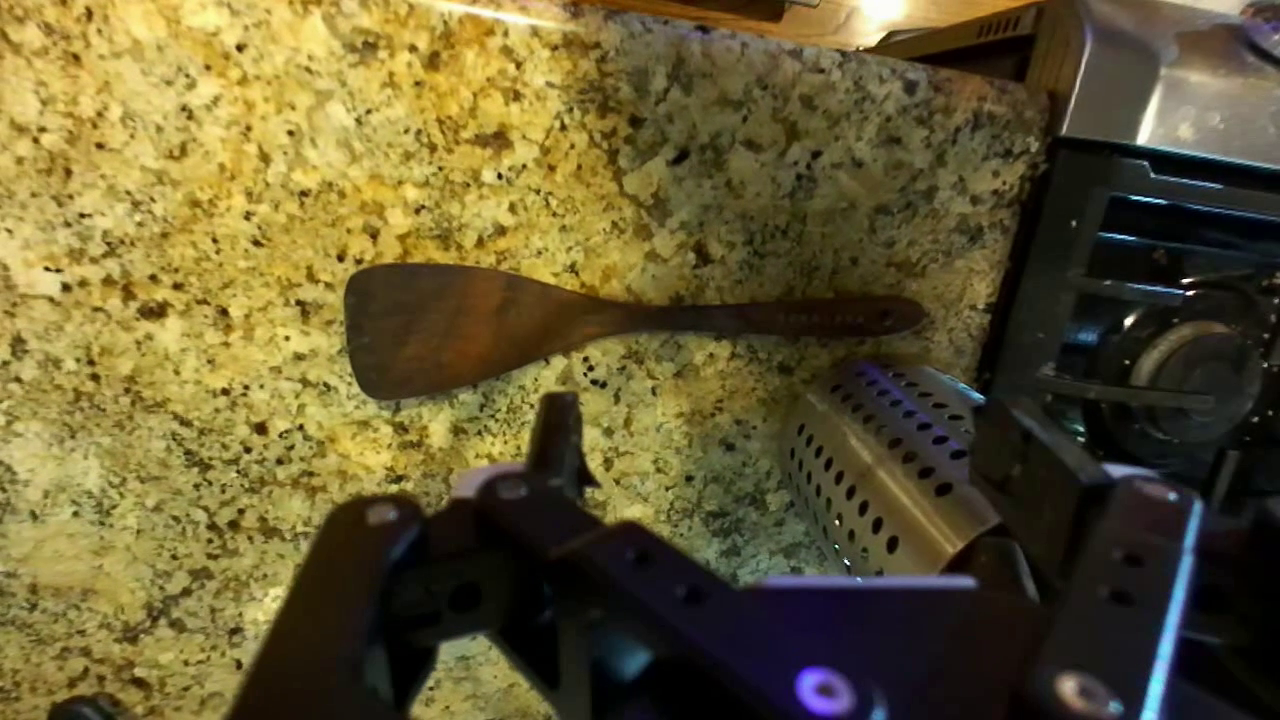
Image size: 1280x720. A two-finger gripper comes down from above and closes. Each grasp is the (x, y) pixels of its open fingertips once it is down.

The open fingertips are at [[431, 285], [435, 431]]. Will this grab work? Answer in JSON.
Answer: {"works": false, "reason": "finger_hits_object"}

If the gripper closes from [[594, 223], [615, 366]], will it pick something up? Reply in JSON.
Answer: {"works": false, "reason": "slips"}

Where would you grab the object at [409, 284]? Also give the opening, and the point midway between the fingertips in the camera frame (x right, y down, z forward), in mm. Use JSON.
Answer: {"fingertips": [[437, 248], [437, 398]], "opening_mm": 84, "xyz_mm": [-113, -19, 398]}

